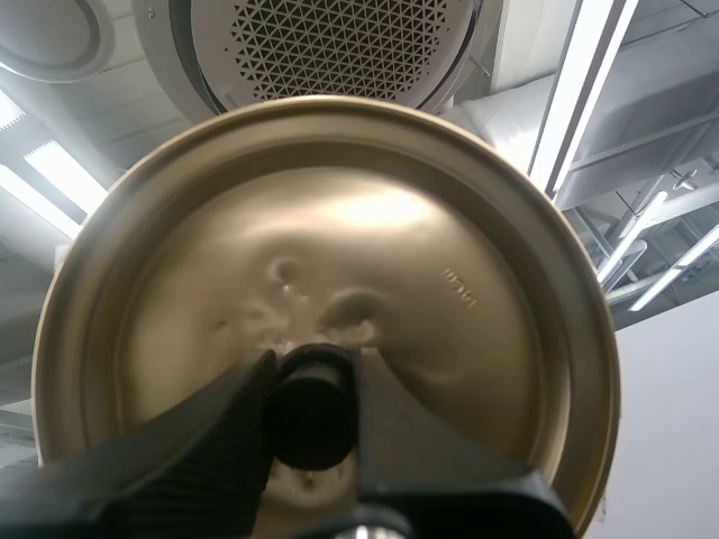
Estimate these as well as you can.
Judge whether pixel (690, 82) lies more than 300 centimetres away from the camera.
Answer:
Nope
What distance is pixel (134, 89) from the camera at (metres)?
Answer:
Around 2.048 metres.
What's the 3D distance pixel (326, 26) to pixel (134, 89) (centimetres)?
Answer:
Estimated: 207.9 centimetres.
